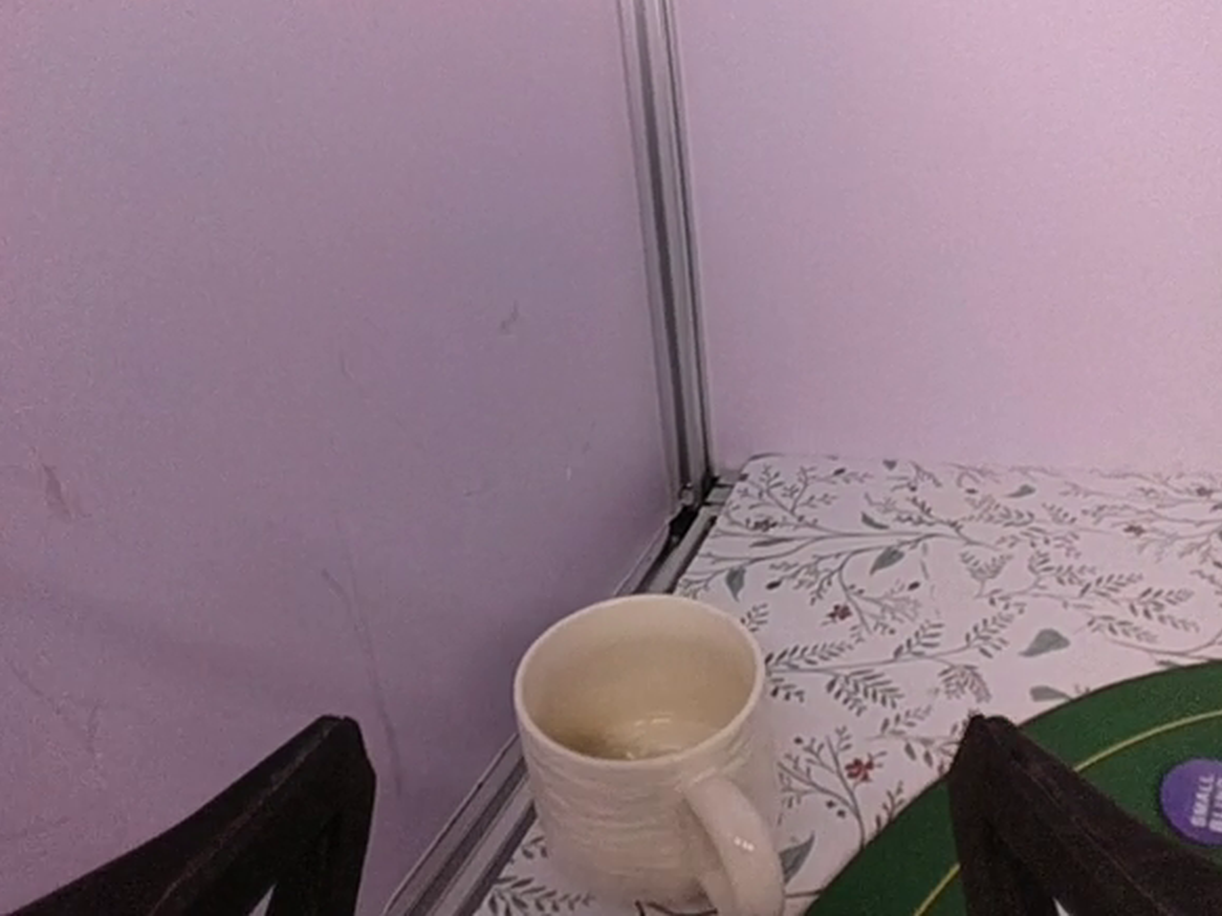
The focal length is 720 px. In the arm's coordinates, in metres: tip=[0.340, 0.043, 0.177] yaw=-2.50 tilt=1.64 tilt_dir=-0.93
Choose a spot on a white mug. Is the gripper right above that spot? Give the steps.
White mug: pixel (644, 690)
Where the gripper would land: below the image
Offset right in the image ~ -0.020 m
Offset up in the image ~ 0.155 m
Image right, in the arm's axes = (cos(yaw), sin(yaw)) = (cos(-2.50), sin(-2.50)) = (-0.801, -0.598)
Image up, in the arm's axes = (-sin(yaw), cos(yaw)) = (0.598, -0.801)
Move = offset right * image right + offset up * image up = -0.020 * (-0.801, -0.598) + 0.155 * (0.598, -0.801) = (0.109, -0.112) m
Target = tip + move = (0.340, 0.043) + (0.109, -0.112) = (0.449, -0.069) m
Length of the move = sqrt(0.109**2 + (-0.112)**2) = 0.156 m
Lined up (within 0.02 m)? 0.156 >= 0.02, so no
